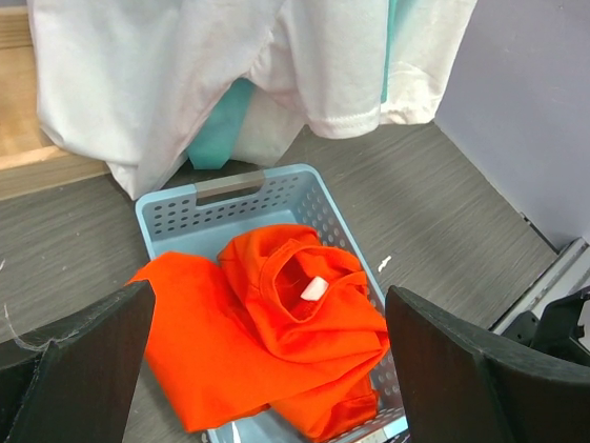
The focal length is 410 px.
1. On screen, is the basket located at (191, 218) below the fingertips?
no
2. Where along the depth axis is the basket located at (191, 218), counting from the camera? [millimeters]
463 millimeters
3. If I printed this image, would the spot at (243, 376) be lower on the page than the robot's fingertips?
yes
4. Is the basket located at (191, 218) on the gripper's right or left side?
left
